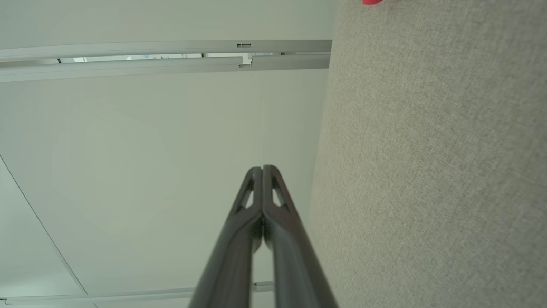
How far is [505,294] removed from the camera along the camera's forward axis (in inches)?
5.36

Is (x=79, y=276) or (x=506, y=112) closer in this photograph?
(x=506, y=112)

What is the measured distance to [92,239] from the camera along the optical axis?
910mm

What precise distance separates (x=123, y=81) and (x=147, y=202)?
1.350 ft

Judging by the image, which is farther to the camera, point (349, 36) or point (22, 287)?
point (22, 287)

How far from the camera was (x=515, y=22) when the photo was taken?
124mm

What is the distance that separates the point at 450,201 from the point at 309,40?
60.7 centimetres

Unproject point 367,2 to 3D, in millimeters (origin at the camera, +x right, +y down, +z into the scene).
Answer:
(73, -118, 206)

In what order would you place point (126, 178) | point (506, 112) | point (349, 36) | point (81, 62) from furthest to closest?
point (126, 178)
point (81, 62)
point (349, 36)
point (506, 112)

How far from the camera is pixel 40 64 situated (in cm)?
59.5

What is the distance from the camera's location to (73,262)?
3.131 ft

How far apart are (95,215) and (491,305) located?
3.390 ft

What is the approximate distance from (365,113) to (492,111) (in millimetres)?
129

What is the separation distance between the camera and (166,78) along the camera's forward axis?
26.17 inches

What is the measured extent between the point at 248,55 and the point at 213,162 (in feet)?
1.119

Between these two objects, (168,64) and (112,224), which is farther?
(112,224)

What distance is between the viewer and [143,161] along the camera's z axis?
0.778m

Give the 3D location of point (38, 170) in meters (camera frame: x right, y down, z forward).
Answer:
(-0.729, 0.051, 0.740)

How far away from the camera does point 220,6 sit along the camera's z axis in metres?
0.613

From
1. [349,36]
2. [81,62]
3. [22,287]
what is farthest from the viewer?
[22,287]

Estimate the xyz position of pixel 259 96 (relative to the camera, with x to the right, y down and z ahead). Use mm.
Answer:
(-39, -162, 736)

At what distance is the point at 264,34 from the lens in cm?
66.1

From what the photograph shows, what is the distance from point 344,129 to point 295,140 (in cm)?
50.5
